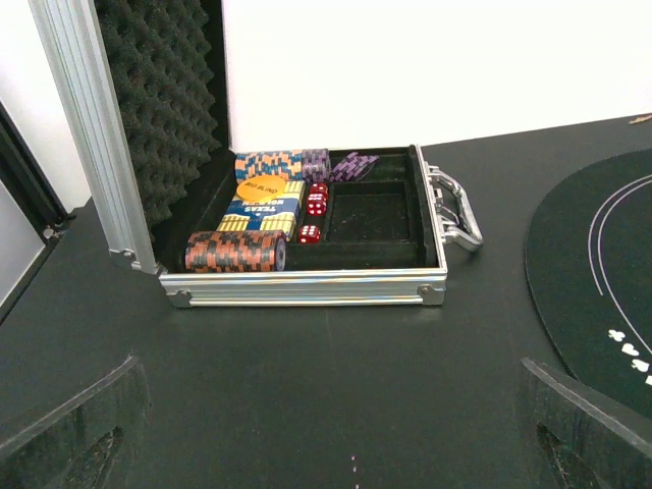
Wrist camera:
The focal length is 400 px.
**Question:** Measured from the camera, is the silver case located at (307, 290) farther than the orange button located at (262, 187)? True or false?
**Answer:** false

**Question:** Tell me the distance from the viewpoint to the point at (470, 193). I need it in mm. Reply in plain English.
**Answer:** The point at (470, 193) appears at a camera distance of 395 mm.

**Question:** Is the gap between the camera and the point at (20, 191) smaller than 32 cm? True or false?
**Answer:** false

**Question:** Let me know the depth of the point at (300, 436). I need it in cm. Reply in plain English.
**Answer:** In this image, the depth of the point at (300, 436) is roughly 22.0 cm.

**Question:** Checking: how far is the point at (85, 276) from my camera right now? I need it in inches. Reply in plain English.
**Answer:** The distance between the lens and the point at (85, 276) is 14.0 in.

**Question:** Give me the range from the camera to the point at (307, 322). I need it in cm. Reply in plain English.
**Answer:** The range from the camera to the point at (307, 322) is 28.6 cm.

